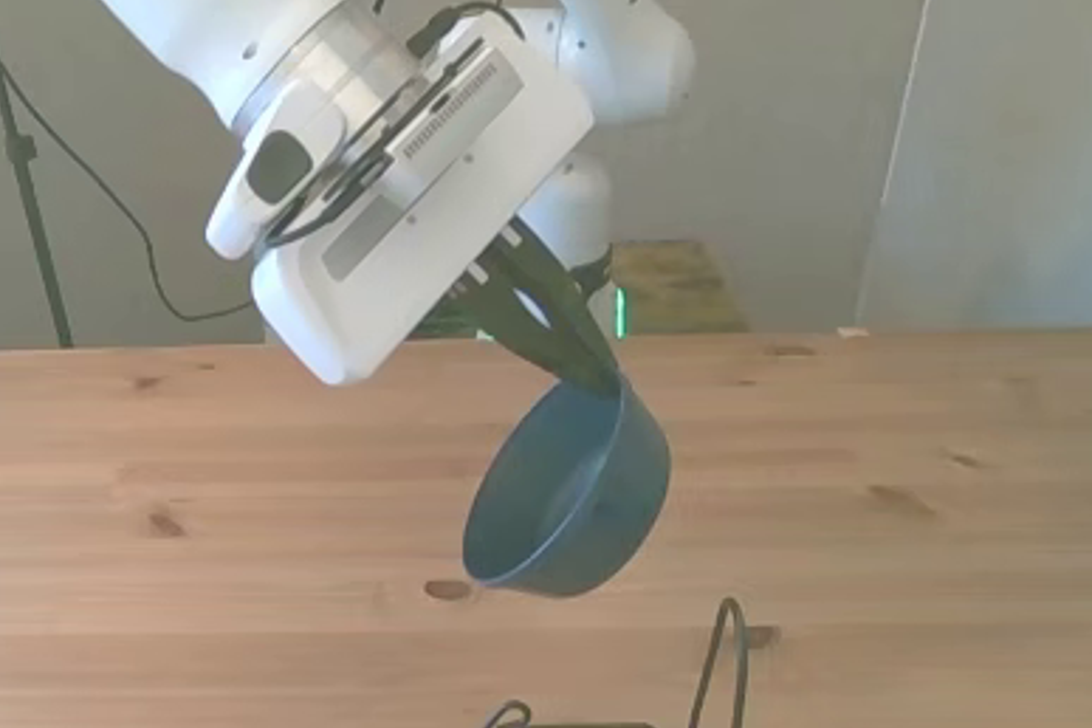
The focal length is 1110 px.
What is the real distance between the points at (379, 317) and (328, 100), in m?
0.098
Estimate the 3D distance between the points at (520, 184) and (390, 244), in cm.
7.7
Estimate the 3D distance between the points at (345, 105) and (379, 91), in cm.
1.7
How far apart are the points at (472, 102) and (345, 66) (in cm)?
7.9
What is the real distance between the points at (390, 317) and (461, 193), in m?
0.073
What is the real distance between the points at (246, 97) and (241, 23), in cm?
3.3
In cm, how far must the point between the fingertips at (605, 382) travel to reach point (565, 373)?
2.1
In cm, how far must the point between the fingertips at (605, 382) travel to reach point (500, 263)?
8.3
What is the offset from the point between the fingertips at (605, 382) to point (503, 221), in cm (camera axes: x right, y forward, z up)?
-5.4, -2.0, 7.8
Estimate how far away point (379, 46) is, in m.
0.498
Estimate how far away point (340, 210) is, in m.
0.504
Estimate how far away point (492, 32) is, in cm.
54.6
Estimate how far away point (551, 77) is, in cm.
55.4
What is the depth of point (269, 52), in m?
0.485
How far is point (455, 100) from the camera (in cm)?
53.4
